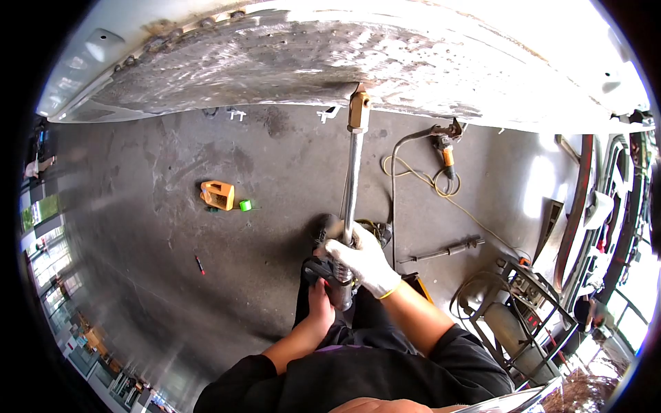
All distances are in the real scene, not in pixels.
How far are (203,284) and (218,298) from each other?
0.548 feet

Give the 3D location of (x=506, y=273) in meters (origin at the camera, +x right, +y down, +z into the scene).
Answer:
(1.297, 0.484, 1.257)

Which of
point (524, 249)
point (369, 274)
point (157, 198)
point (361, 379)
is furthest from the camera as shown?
point (524, 249)

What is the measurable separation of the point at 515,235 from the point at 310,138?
5.535 feet

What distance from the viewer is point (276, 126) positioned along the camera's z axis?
3.531ft

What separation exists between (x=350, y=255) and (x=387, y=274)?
3.38 inches

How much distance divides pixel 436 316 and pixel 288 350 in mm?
364

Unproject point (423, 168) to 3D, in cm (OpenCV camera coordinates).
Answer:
(46.5, -25.5, 114.6)

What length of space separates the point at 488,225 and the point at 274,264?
1.51 metres

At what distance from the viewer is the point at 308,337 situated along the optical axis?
46.0 centimetres

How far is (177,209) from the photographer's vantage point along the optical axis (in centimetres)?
120.2

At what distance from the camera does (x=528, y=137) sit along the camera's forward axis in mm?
1019

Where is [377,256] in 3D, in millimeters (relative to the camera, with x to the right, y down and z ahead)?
(63, 82, 386)

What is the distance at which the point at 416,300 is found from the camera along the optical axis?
0.37 m

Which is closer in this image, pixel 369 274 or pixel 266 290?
pixel 369 274

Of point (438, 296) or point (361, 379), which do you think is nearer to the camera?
point (361, 379)

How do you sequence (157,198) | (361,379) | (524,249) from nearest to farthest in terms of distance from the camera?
(361,379)
(157,198)
(524,249)

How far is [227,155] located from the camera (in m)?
1.10

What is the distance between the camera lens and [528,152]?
42.02 inches

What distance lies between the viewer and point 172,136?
105.6cm

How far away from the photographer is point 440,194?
3.894 feet

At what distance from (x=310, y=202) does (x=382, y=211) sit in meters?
0.41

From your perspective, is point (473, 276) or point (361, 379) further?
point (473, 276)
